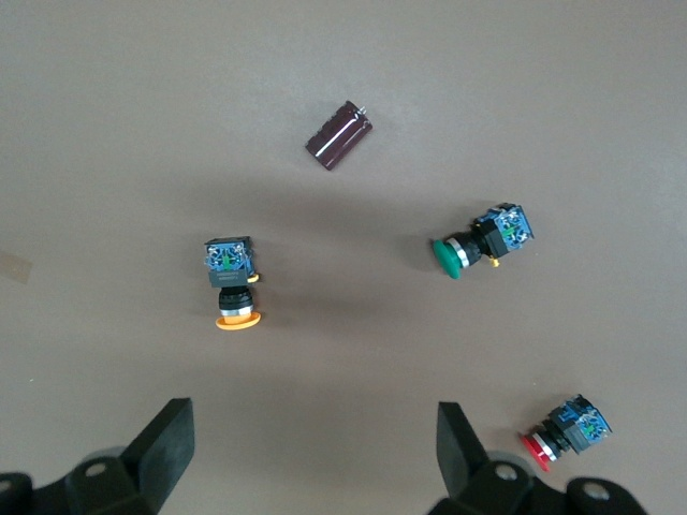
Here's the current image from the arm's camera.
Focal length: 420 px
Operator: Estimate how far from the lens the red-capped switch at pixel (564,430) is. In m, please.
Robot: Around 0.401 m
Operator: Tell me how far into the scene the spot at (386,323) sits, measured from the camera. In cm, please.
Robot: Around 39.8 cm
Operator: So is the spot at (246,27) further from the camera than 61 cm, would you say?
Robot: No
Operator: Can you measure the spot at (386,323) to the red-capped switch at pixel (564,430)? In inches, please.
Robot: Around 8.0 in
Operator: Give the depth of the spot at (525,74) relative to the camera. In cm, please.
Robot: Around 34.4 cm
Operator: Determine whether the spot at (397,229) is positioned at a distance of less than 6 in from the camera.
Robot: No
